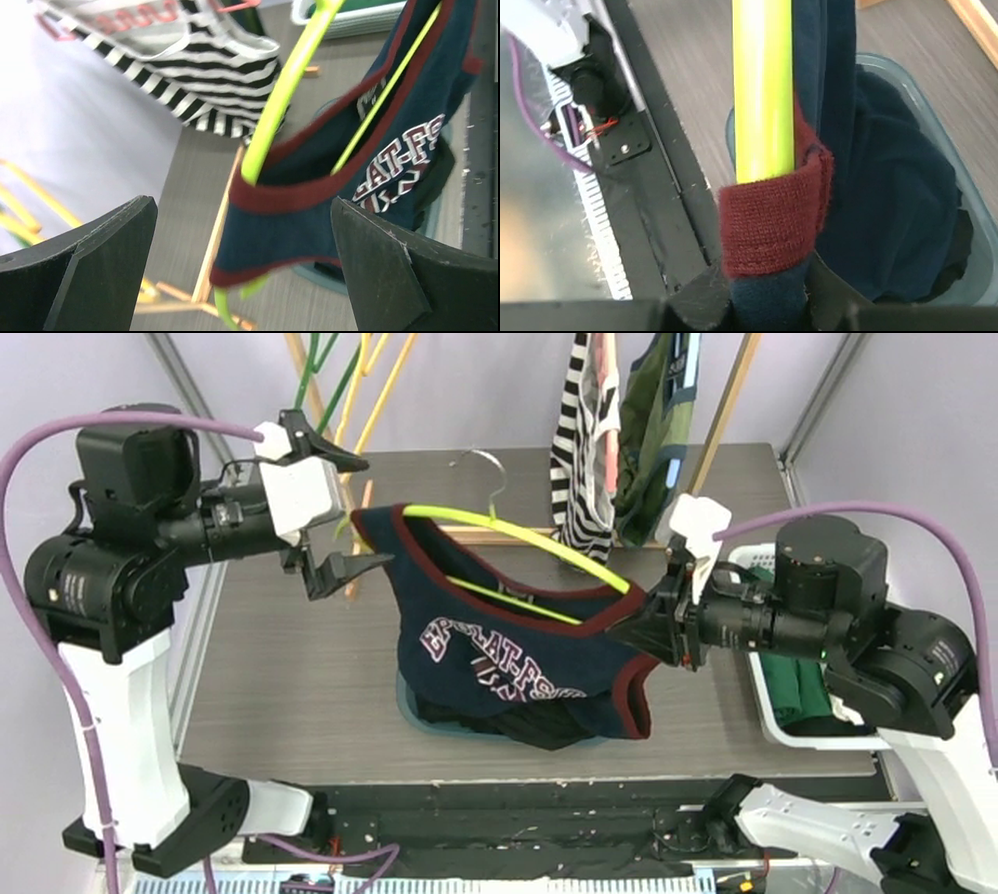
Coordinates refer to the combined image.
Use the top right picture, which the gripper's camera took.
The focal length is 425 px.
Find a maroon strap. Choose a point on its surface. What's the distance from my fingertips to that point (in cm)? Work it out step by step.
Where the fingertips would meet: at (774, 238), depth: about 14.9 cm
Maroon strap: at (771, 213), depth: about 7.8 cm
Forward = object depth - fingertip depth = 7.8 - 14.9 = -7.1 cm
Right of the fingertips: about 0.1 cm
Down from the fingertips: about -1.3 cm
Straight-line distance = sqrt(forward^2 + right^2 + down^2) = sqrt((-7.1)^2 + 0.1^2 + (-1.3)^2) = 7.2 cm
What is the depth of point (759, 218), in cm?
7.8
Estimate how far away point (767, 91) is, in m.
0.079
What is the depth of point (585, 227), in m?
0.583
